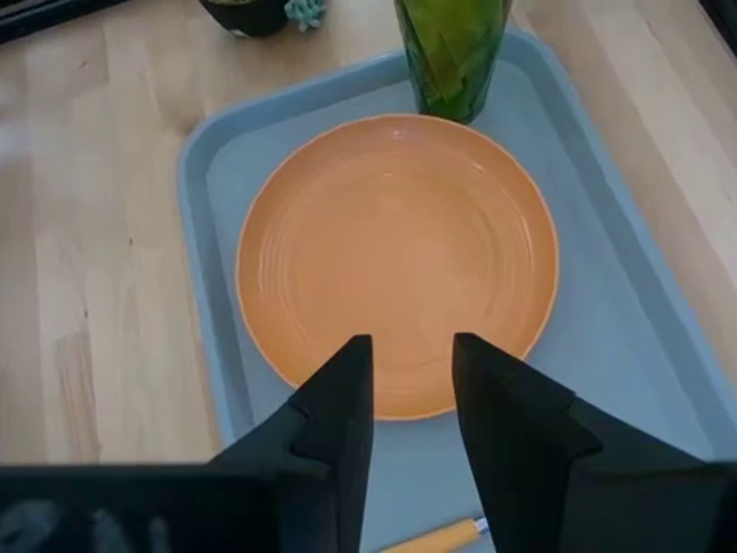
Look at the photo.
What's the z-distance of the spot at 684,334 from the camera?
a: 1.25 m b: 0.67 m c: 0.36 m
c
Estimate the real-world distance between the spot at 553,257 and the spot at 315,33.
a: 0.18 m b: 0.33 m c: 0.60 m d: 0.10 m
b
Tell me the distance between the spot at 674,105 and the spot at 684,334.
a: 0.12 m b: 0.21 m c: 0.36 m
b
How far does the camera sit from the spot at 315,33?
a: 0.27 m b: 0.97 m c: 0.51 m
c
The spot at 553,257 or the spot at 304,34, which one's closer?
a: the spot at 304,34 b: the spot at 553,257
b
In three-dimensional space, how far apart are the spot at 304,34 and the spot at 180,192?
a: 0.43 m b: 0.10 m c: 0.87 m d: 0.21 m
d
